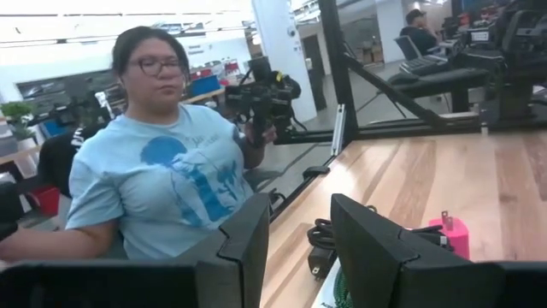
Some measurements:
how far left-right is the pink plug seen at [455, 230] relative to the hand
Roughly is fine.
Right by 8 in

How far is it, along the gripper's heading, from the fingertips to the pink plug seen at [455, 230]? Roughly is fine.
6 in

